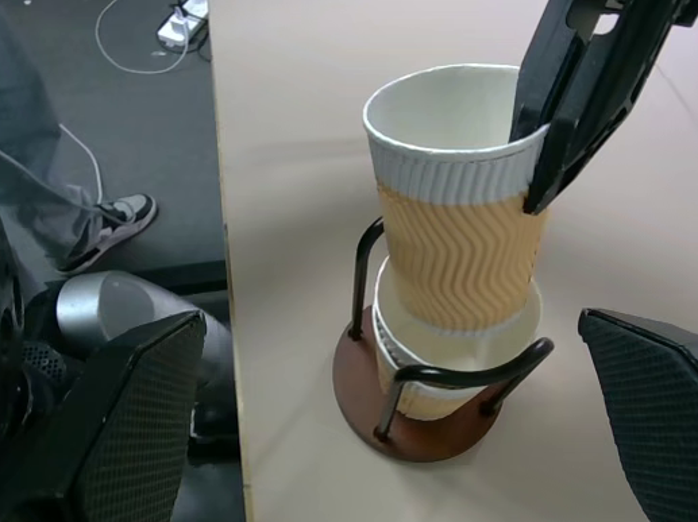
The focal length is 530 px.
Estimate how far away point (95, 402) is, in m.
0.07
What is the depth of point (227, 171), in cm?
41.5
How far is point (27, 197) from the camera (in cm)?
96.6
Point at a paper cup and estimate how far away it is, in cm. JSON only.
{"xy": [454, 178], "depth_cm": 15.8}
